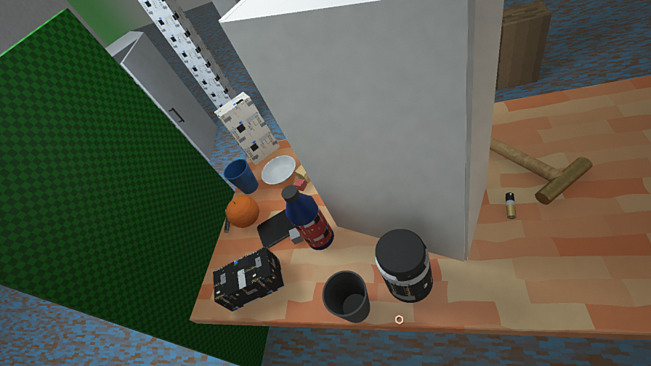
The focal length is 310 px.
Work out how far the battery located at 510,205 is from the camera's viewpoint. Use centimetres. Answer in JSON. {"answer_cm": 56.2}
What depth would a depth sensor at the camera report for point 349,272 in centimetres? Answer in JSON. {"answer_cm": 51.6}
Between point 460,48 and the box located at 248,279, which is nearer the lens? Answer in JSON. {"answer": "point 460,48"}
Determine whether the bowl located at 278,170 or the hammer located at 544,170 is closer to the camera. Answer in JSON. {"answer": "hammer"}
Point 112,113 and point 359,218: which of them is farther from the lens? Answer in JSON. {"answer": "point 112,113"}
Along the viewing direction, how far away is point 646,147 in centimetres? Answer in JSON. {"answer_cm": 56.3}
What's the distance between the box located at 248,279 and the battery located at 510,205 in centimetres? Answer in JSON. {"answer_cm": 50.2}
